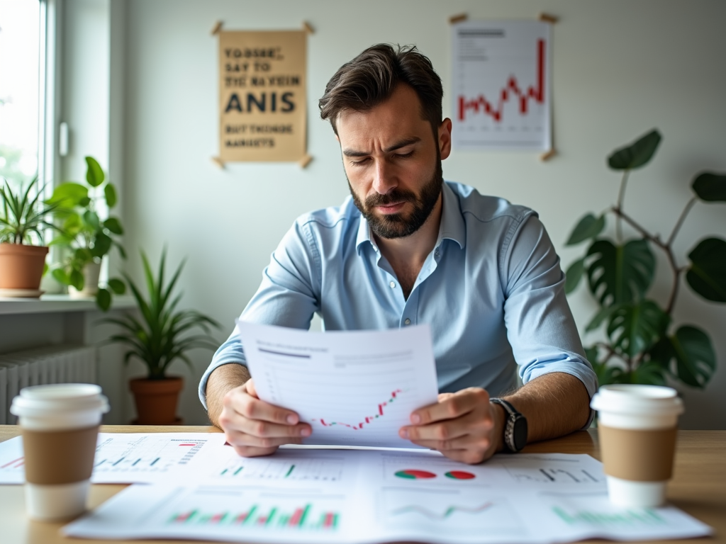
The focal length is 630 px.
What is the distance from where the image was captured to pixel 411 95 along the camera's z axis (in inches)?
58.3

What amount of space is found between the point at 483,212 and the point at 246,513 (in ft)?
3.47

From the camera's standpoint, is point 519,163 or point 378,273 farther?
point 519,163

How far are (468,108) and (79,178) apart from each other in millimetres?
1788

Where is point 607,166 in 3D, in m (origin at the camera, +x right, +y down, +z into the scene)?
(1.14, -0.49, 2.92)

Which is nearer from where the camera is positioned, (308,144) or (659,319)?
(659,319)

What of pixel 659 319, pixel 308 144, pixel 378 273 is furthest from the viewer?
pixel 308 144

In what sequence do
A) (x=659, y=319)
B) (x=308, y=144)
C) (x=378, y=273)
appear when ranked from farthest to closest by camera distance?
(x=308, y=144) > (x=659, y=319) > (x=378, y=273)

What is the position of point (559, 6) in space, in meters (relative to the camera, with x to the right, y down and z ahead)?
(0.91, -1.23, 2.90)

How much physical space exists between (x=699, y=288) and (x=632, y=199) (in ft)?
1.70

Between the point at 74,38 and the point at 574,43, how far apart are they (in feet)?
7.45

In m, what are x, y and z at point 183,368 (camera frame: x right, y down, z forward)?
(-0.85, 0.46, 2.97)

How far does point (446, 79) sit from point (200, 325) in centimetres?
163

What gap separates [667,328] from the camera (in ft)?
8.81

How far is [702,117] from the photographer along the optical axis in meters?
2.91

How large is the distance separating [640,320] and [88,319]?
227cm

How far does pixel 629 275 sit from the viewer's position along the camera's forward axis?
8.73ft

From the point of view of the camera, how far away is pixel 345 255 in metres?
1.56

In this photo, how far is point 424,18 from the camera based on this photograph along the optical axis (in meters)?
2.91

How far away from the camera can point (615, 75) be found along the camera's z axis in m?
2.91

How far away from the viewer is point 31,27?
8.48 ft

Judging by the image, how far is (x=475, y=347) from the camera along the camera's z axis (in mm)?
1486

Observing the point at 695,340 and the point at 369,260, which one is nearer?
the point at 369,260
